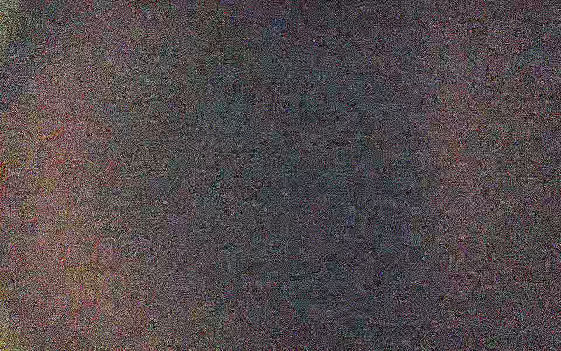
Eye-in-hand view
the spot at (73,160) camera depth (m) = 0.053
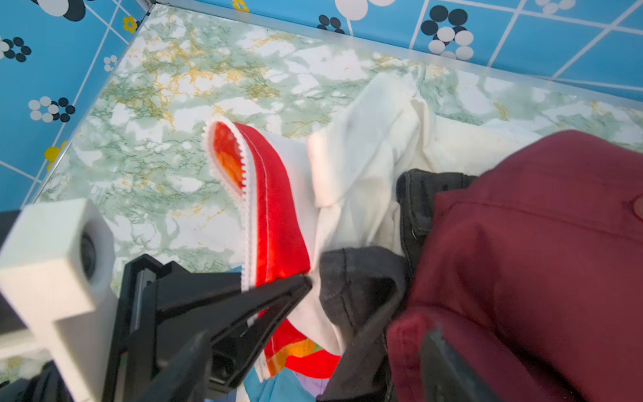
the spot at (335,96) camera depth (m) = 0.440
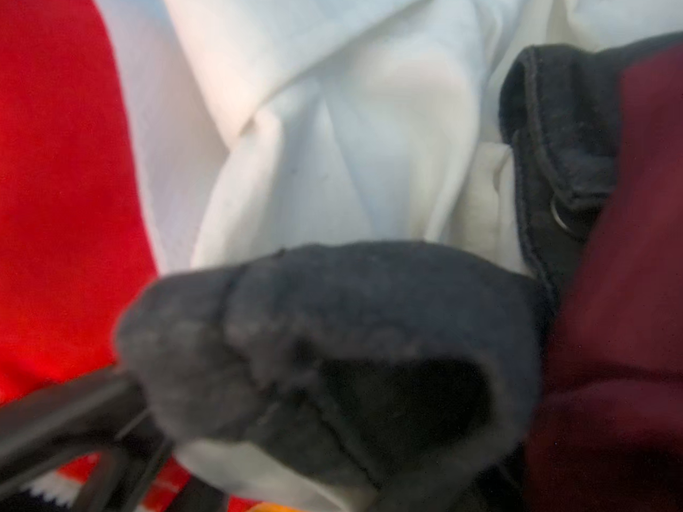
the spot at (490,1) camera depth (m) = 0.096
